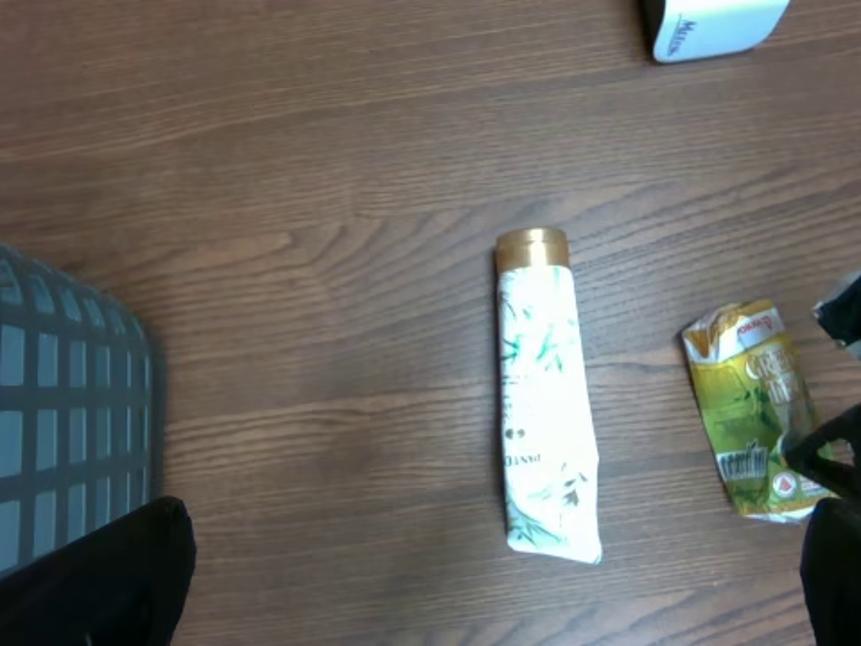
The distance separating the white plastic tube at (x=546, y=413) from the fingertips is 26.4 cm.
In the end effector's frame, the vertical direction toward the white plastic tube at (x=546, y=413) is down.
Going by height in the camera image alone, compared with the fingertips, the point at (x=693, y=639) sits lower.
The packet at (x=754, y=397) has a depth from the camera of 36.5 cm.
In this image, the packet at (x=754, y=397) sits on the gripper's right.
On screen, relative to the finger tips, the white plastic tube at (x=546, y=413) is higher.
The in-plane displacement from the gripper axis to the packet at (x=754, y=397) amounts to 16.8 cm to the right and 12.9 cm down.
